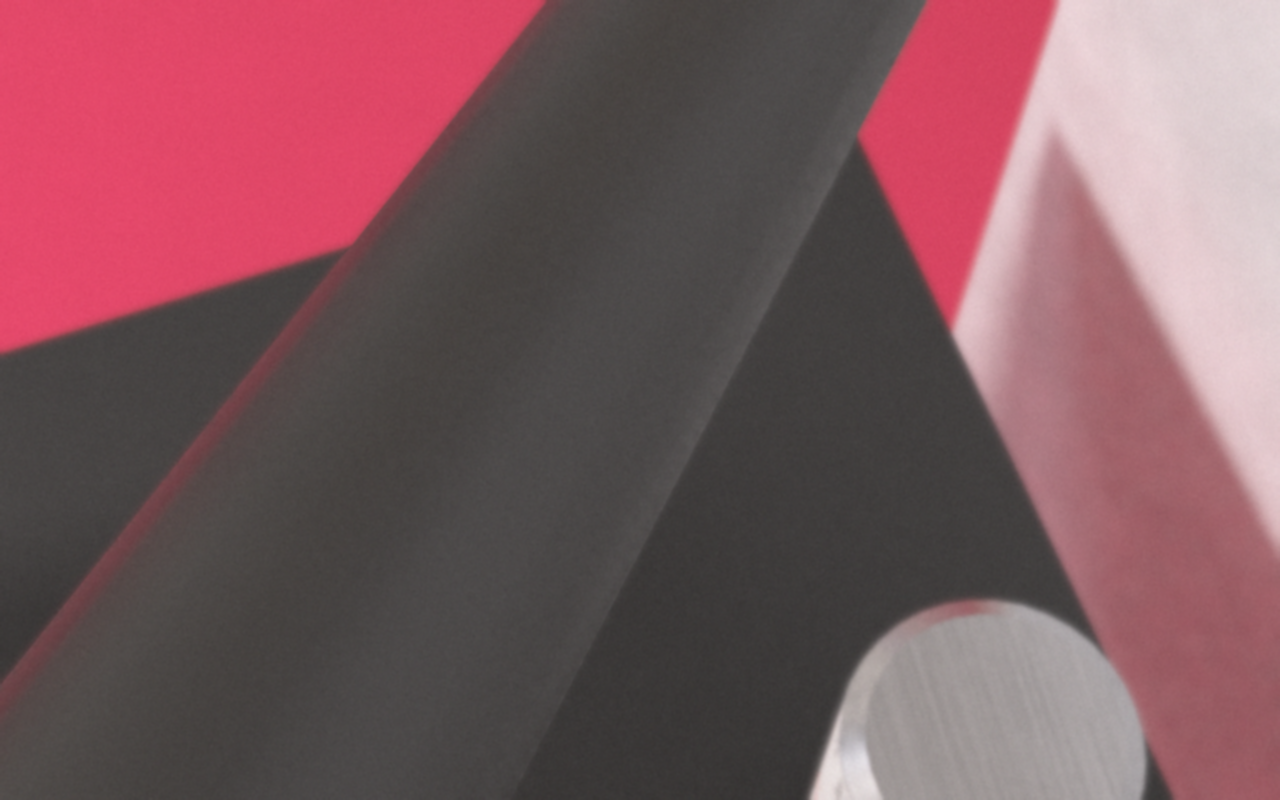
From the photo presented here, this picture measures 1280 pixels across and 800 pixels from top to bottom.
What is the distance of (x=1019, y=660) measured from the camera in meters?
0.337

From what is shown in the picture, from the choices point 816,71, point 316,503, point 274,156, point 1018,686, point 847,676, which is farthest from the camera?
point 274,156

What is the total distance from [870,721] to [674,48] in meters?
0.147

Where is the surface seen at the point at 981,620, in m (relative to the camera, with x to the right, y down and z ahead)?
(0.060, 0.039, 0.340)

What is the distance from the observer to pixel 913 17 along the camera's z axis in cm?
27.4

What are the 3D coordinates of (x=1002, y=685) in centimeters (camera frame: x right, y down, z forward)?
(6.3, 5.0, 33.5)

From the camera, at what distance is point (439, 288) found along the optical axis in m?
0.193

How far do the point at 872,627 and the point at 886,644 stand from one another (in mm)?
140

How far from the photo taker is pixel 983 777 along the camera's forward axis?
32.8 centimetres

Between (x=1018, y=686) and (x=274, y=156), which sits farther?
(x=274, y=156)

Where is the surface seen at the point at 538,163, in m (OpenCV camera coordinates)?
(-0.011, -0.026, 0.209)

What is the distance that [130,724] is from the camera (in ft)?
0.504

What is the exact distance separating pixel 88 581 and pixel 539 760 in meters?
0.299

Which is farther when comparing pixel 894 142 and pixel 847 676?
pixel 894 142

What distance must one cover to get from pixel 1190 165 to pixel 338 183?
2.671 feet

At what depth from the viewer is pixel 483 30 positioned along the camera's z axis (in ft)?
4.270

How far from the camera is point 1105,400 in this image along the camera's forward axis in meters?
0.629

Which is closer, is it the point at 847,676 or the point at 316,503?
the point at 316,503

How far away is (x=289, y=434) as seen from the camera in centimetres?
17.9

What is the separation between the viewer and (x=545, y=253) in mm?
199

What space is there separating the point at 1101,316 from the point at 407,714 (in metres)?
0.479

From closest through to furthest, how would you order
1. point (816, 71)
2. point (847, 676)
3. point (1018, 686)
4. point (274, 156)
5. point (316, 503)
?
point (316, 503) < point (816, 71) < point (1018, 686) < point (847, 676) < point (274, 156)
